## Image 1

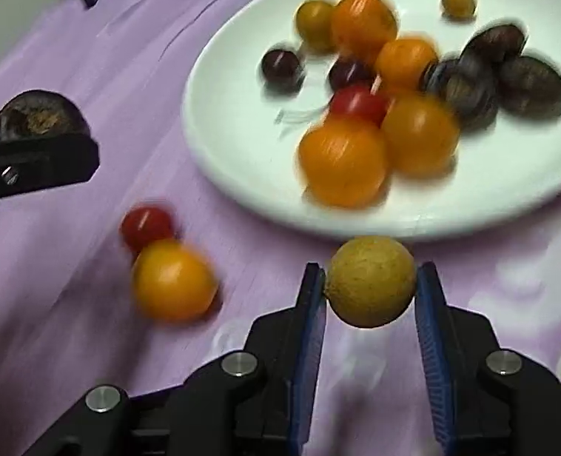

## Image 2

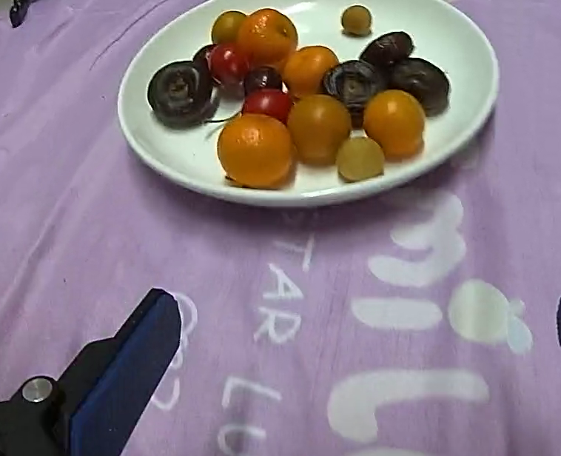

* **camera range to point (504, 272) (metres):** 0.201
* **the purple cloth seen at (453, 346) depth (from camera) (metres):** 0.185
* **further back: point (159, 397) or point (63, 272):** point (63, 272)
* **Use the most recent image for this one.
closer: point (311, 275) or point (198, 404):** point (198, 404)
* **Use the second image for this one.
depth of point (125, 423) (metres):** 0.088
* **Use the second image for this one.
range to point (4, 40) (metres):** 0.493
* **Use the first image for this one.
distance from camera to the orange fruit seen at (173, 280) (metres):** 0.194
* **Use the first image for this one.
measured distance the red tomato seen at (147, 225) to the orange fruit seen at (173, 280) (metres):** 0.042
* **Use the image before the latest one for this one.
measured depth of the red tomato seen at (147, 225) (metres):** 0.223
